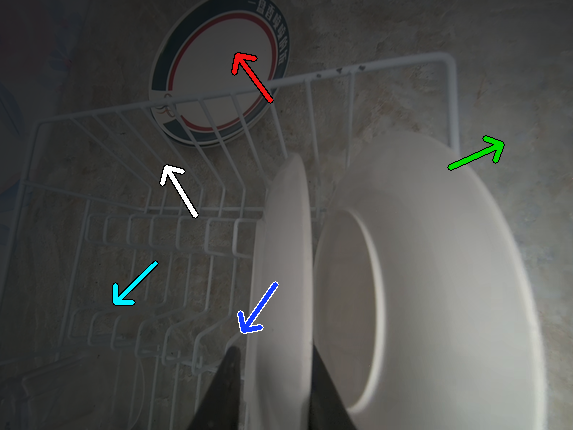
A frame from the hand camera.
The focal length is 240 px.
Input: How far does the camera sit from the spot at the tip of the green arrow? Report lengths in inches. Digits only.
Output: 8.9
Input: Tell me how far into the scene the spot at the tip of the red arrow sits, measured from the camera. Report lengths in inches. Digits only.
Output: 11.2
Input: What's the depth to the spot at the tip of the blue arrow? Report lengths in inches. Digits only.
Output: 9.4
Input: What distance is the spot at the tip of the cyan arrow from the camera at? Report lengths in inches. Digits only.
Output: 11.2
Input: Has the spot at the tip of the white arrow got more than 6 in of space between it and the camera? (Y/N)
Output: Y
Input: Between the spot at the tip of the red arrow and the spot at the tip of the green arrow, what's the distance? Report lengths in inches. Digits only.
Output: 10.9
